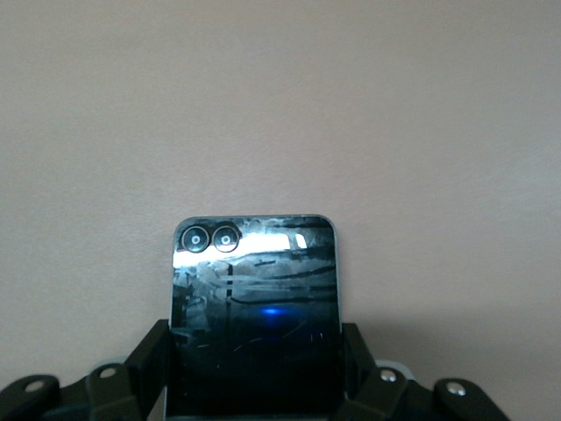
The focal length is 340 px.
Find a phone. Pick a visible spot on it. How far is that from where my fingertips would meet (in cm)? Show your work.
Where the fingertips would meet: pixel (260, 335), depth ≈ 16.4 cm
Phone: pixel (256, 319), depth ≈ 14.3 cm
Ahead = object depth − fingertip depth = 14.3 − 16.4 = -2.1 cm
Right of the fingertips ≈ 0.0 cm
Down from the fingertips ≈ -1.4 cm
Straight-line distance = √(ahead² + right² + down²) = √((-2.1)² + 0.0² + (-1.4)²) = 2.5 cm
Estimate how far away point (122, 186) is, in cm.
17.5
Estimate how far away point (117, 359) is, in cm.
15.5
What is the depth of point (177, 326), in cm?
14.2
